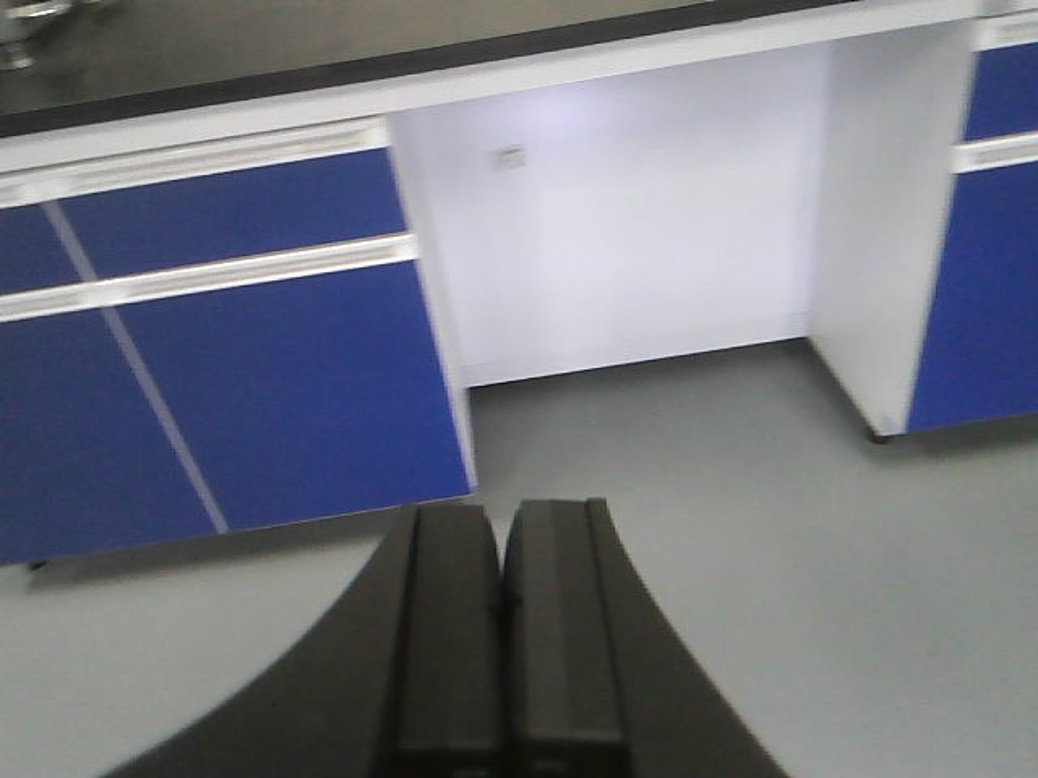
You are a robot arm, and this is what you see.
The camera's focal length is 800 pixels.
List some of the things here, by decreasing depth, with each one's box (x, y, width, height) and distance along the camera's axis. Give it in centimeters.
blue cabinet: [908, 164, 130, 266], 113.7 cm
blue cabinet: [0, 311, 214, 251], 110.5 cm
blue cabinet: [122, 263, 347, 265], 107.9 cm
blue cabinet: [63, 149, 342, 128], 91.7 cm

